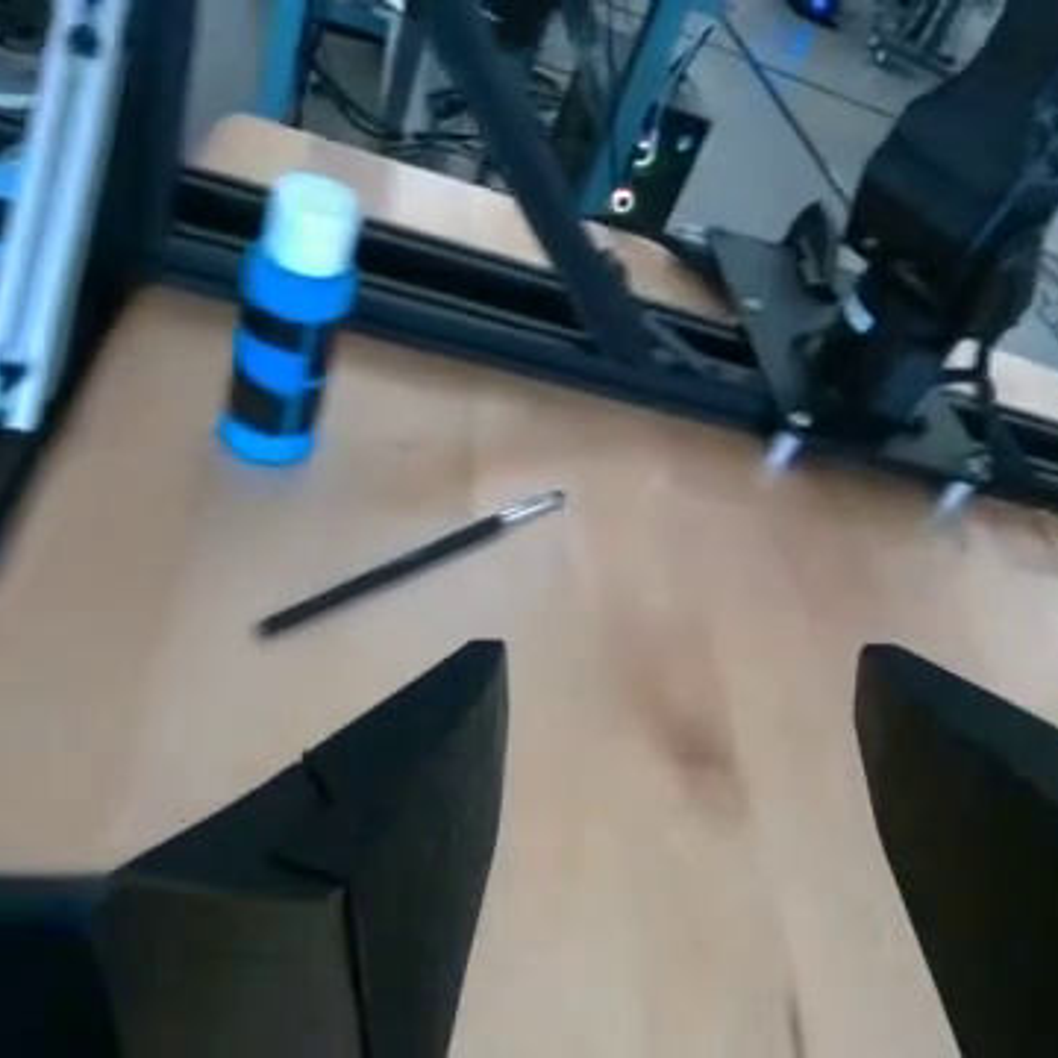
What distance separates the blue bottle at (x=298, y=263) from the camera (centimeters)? 29.5 centimeters
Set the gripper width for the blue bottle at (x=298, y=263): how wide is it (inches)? 1.2 inches
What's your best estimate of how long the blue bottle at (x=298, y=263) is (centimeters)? 10.1 centimeters
